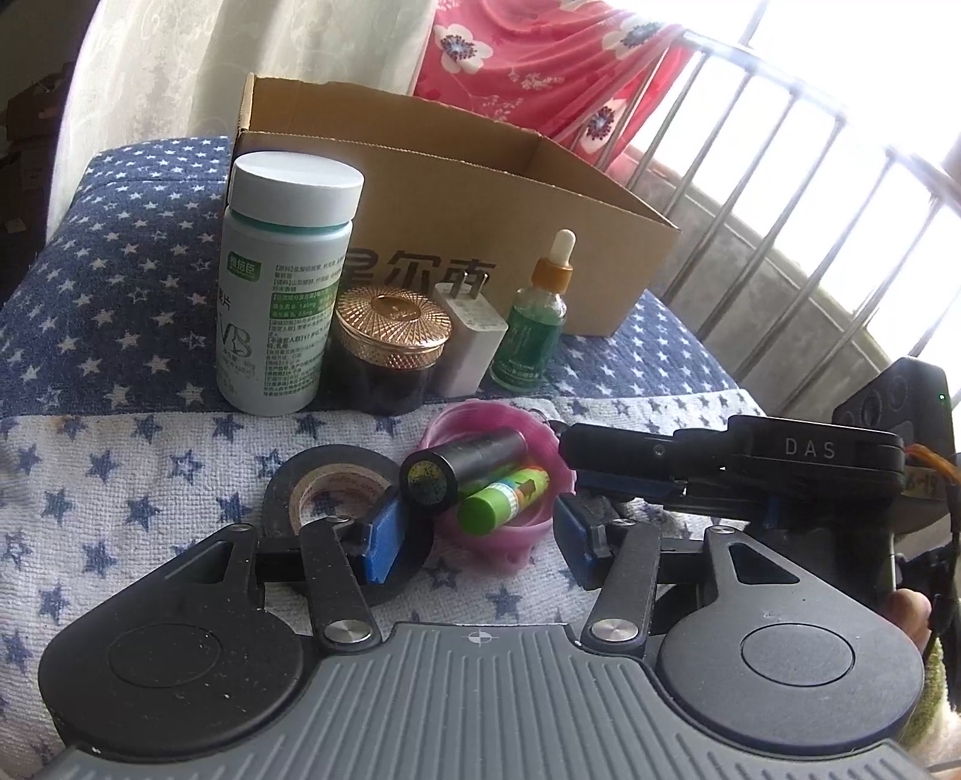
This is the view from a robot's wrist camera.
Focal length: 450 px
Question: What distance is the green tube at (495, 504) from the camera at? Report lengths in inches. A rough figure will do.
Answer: 6 in

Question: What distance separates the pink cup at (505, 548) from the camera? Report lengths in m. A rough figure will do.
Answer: 0.18 m

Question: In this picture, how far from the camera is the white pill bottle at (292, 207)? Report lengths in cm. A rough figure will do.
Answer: 13 cm

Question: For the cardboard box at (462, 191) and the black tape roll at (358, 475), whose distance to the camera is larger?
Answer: the cardboard box

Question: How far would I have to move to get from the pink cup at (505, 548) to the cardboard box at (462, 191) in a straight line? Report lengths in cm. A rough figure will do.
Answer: 17 cm

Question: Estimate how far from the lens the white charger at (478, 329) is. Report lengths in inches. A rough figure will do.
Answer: 9 in

